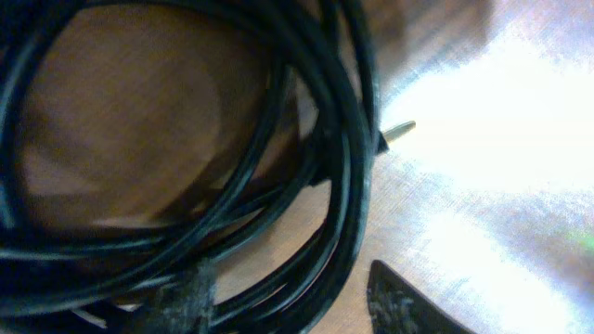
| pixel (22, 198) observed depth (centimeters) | 8 |
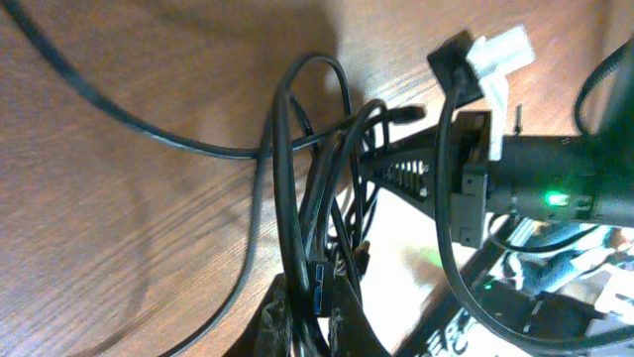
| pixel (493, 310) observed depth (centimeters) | 45 |
